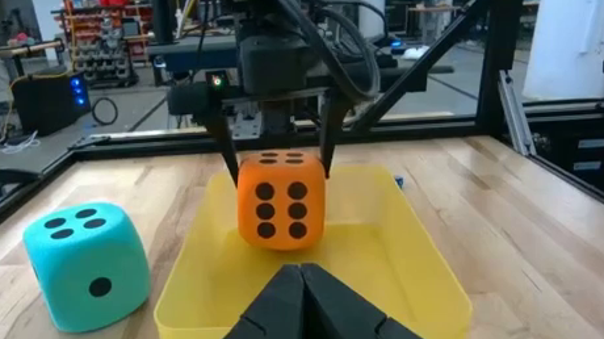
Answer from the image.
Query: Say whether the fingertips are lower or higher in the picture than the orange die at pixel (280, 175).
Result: Lower.
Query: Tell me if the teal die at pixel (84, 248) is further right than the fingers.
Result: Nope.
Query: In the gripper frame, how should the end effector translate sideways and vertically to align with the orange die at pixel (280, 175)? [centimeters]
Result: Right 0.5 centimeters / down 5.0 centimeters.
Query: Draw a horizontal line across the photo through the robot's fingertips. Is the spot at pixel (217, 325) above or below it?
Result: Below.
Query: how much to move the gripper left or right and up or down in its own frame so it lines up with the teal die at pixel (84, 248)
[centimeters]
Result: Left 14.5 centimeters / down 8.5 centimeters.
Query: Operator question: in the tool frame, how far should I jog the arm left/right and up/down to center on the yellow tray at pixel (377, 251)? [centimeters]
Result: Right 10.2 centimeters / down 13.1 centimeters.
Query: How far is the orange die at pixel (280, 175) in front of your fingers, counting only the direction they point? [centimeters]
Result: Around 27.1 centimeters.
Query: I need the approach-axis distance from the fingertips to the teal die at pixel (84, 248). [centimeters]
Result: Around 19.3 centimeters.
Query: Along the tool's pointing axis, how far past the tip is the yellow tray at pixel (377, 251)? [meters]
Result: Around 0.283 meters.
